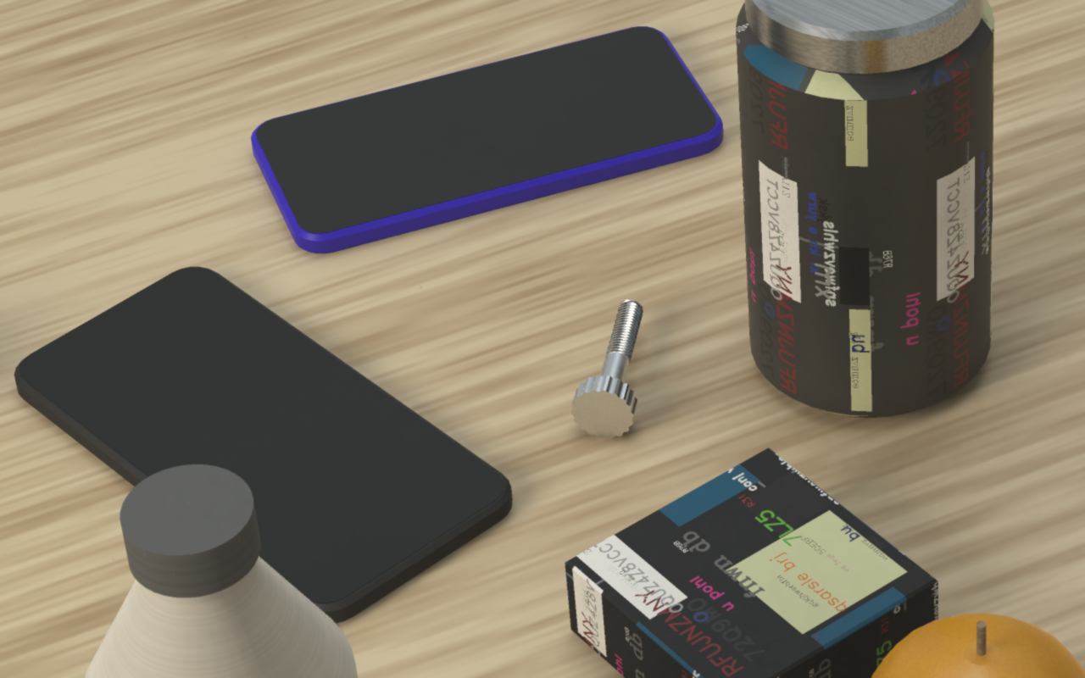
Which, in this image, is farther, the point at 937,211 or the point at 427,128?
the point at 427,128

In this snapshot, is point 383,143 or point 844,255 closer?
point 844,255

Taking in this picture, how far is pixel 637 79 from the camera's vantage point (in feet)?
3.964

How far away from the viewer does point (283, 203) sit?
117.0cm

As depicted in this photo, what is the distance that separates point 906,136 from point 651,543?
0.135 meters

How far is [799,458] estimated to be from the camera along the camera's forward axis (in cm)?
106.7

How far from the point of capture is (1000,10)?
1.238 metres

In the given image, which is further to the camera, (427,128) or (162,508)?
(427,128)

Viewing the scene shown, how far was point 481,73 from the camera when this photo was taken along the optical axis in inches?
47.92

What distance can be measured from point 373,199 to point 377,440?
0.120 meters

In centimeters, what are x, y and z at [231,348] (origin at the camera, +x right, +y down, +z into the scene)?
(-9.7, 0.3, 111.3)

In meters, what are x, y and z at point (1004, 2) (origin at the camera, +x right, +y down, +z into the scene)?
(0.160, -0.117, 1.242)

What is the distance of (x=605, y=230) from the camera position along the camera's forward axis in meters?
1.159

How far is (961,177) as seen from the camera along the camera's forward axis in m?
1.026

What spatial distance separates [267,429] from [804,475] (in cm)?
17.0

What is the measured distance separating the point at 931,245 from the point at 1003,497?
7.8cm

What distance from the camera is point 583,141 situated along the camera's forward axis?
3.881ft
